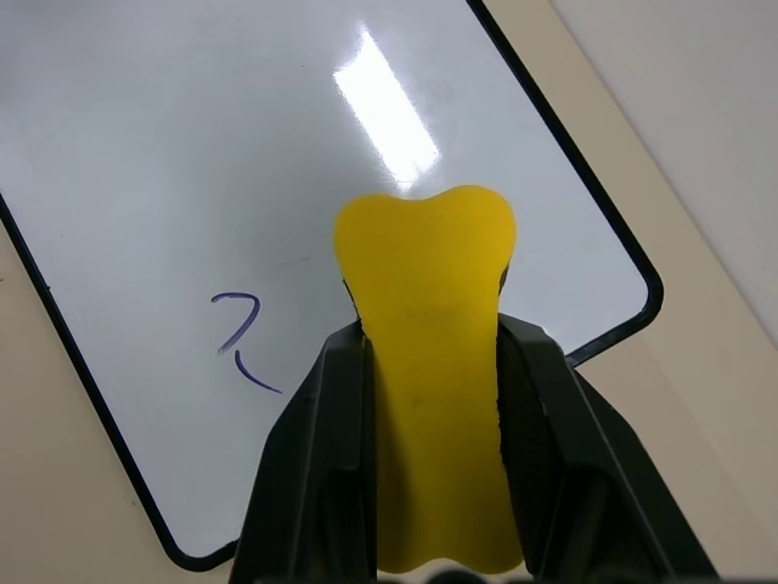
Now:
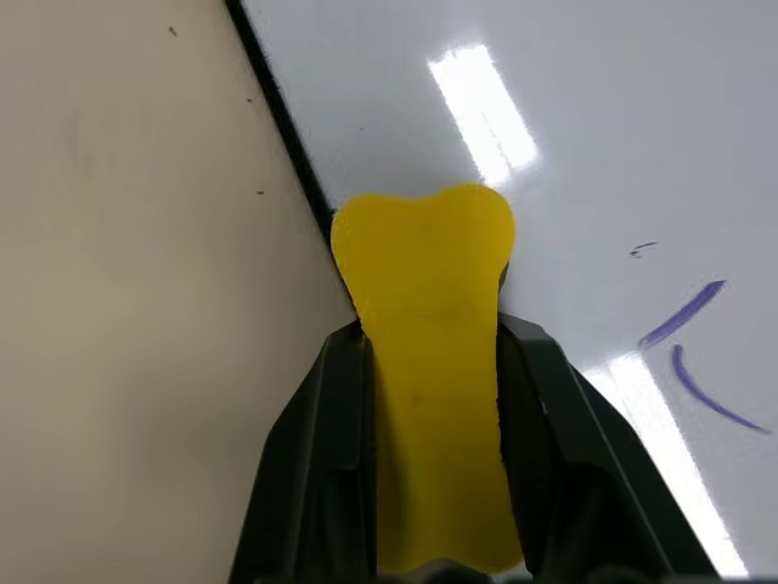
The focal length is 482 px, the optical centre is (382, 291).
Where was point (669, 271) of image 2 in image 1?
[230, 310]
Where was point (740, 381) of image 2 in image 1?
[272, 368]
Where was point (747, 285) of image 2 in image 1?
[271, 314]
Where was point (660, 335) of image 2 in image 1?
[228, 347]
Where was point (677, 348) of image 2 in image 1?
[238, 353]
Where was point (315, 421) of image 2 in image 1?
on the gripper
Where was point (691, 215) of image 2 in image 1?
[239, 277]
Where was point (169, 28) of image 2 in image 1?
out of view
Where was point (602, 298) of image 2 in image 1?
[195, 329]
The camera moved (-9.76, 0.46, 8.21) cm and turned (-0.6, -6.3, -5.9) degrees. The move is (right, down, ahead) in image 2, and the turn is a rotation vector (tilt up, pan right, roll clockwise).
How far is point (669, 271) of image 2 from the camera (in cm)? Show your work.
In image 1: (230, 310)
Lens distortion: small
With the camera's turn undone = (230, 310) rotated by (0.6, 6.3, 5.9) degrees = (286, 292)
Shift in x = 286 - 669 = -383 px
Pixels from centre = 286 - 382 = -96 px
Depth = (focal length * move right - pixels from centre * move ahead) / shift = (482 * (-9.76) - (-96) * 8.21) / (-383) = (-4704.32 - (-788.16)) / (-383) = -3916.16 / (-383) = 10.2 cm
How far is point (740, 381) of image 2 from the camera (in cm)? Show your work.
In image 1: (272, 368)
Lens distortion: small
With the camera's turn undone = (272, 368) rotated by (0.6, 6.3, 5.9) degrees = (320, 353)
Shift in x = 320 - 740 = -420 px
Pixels from centre = 320 - 382 = -62 px
Depth = (focal length * move right - pixels from centre * move ahead) / shift = (482 * (-9.76) - (-62) * 8.21) / (-420) = (-4704.32 - (-509.02)) / (-420) = -4195.3 / (-420) = 10.0 cm
